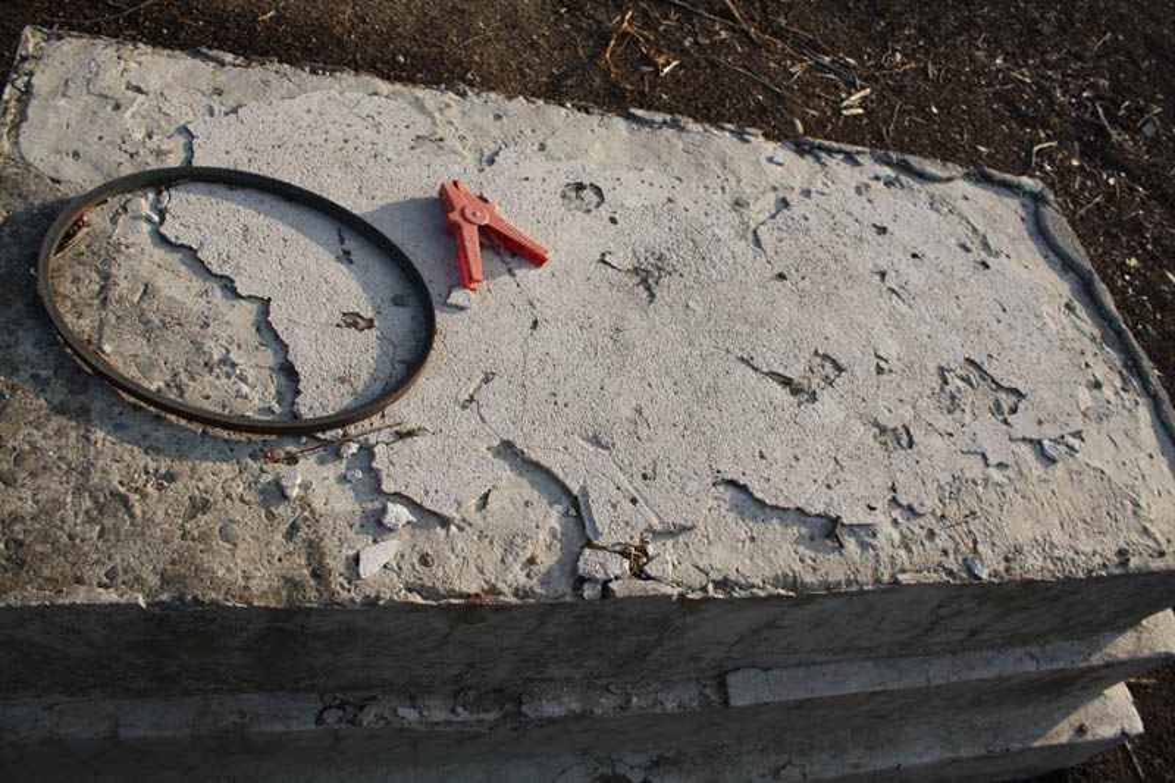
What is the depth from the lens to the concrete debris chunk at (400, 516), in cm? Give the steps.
Opposite edges: (380, 519), (415, 519)
Actual span parallel to the image plane ≈ 2.2 cm
Span in the image = 415 - 380 = 35 px
Focal length ≈ 1590 px
Distance = focal length * actual span / span in the image = 1590 * 2.2 / 35 = 99.9 cm
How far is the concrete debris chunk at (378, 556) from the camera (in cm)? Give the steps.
Opposite edges: (357, 573), (397, 539)
Actual span parallel to the image plane ≈ 3.3 cm
Span in the image = sqrt((397 - 357)^2 + (573 - 539)^2) = 52 px
Distance = focal length * actual span / span in the image = 1590 * 3.3 / 52 = 100.9 cm
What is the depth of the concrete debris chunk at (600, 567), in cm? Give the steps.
Opposite edges: (576, 563), (630, 571)
Actual span parallel to the image plane ≈ 3.5 cm
Span in the image = sqrt((630 - 576)^2 + (571 - 563)^2) = 55 px
Distance = focal length * actual span / span in the image = 1590 * 3.5 / 55 = 101.2 cm
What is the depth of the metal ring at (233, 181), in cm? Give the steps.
Opposite edges: (37, 251), (434, 351)
Actual span parallel to the image plane ≈ 26.7 cm
Span in the image = sqrt((434 - 37)^2 + (351 - 251)^2) = 409 px
Distance = focal length * actual span / span in the image = 1590 * 26.7 / 409 = 103.8 cm
